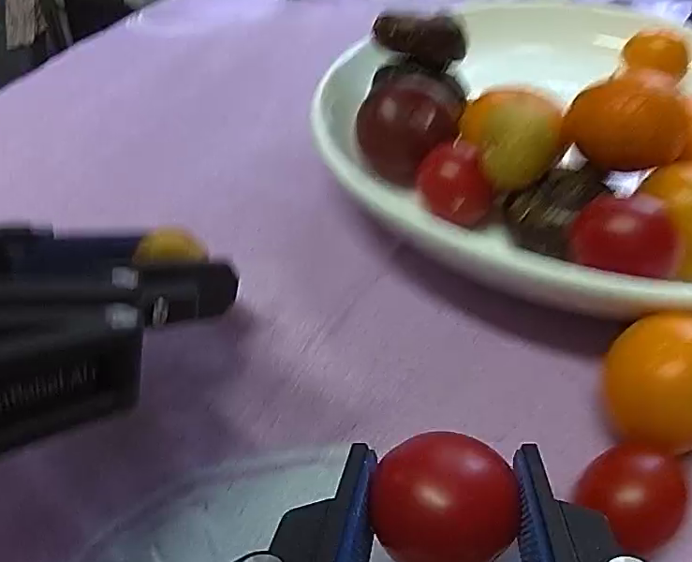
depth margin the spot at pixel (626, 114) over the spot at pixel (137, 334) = 6.8 cm.
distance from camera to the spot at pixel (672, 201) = 15.8 cm.
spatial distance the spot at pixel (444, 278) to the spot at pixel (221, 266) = 7.6 cm.
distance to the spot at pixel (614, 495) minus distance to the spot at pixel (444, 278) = -8.5 cm.
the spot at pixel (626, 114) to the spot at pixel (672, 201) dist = 3.4 cm.
